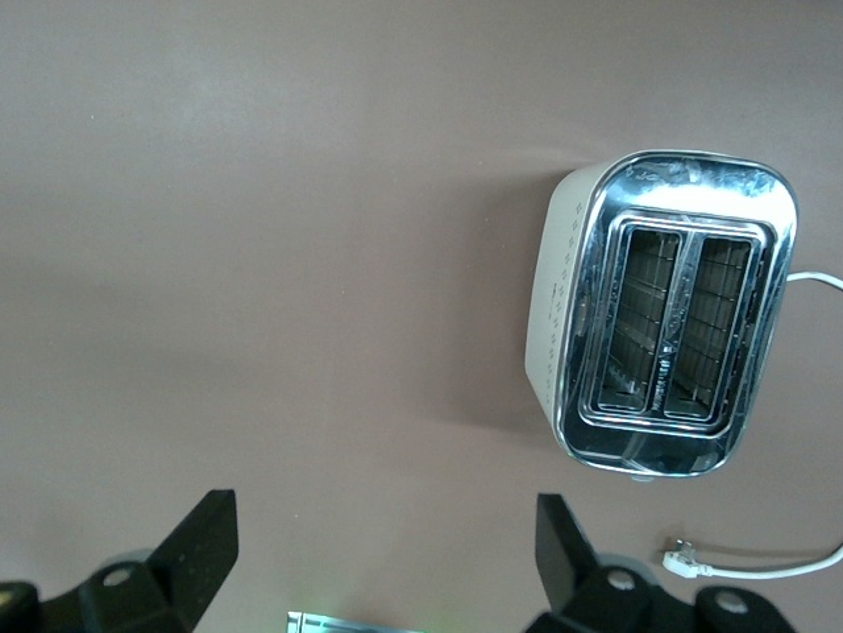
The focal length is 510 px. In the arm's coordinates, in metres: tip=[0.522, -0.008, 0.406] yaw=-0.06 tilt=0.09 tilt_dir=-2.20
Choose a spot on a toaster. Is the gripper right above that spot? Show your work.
Toaster: pixel (663, 264)
Going straight down, the gripper lands at: (429, 301)
Gap right in the image ≈ 0.181 m
Gap up in the image ≈ 0.055 m
Image right, in the arm's axes = (cos(yaw), sin(yaw)) = (cos(-0.06), sin(-0.06)) = (0.998, -0.060)
Image up, in the arm's axes = (-sin(yaw), cos(yaw)) = (0.060, 0.998)
Move = gap right × image right + gap up × image up = 0.181 × (0.998, -0.060) + 0.055 × (0.060, 0.998) = (0.184, 0.044) m
Goal = tip + move = (0.522, -0.008) + (0.184, 0.044) = (0.706, 0.036) m
Length of the move = √(0.184² + 0.044²) = 0.189 m
Lined up (within 0.02 m)? 0.189 ≥ 0.02, so no
